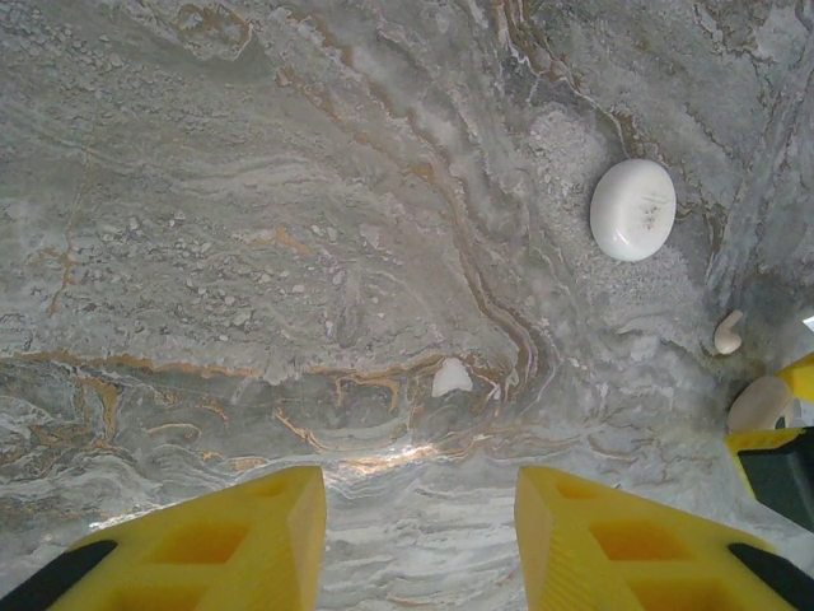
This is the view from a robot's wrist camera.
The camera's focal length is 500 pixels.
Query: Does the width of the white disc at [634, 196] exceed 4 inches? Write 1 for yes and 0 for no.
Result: 0
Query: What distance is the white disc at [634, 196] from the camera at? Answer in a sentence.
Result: From where the picture was taken, the white disc at [634, 196] is about 9.2 inches away.
